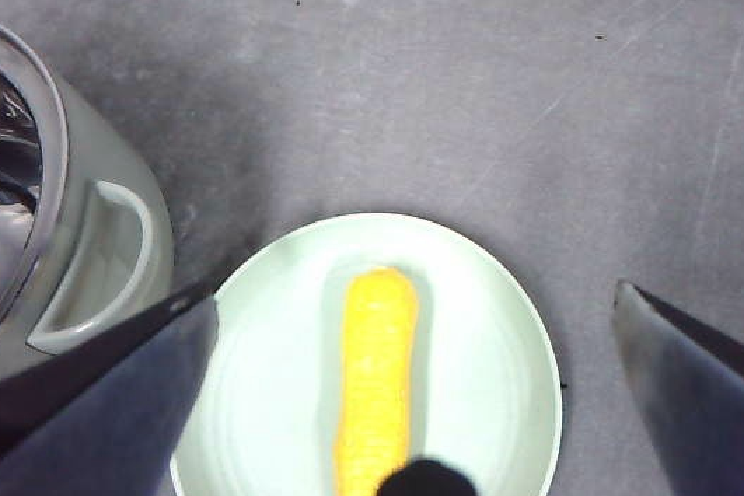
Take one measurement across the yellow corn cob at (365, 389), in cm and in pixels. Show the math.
True size ≈ 3.3 cm
Edge pixels: (342, 388), (408, 393)
Apparent size = √((408 − 342)² + (393 − 388)²) = 66 px
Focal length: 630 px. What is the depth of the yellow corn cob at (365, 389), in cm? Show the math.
Depth = focal length × true size ÷ apparent size = 630 × 3.3 ÷ 66 = 31.5 cm
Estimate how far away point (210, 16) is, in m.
0.479
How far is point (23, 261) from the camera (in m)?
0.248
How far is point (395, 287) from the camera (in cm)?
33.3
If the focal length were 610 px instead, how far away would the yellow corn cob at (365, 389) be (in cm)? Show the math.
Depth = focal length × true size ÷ apparent size = 610 × 3.3 ÷ 66 = 30.5 cm
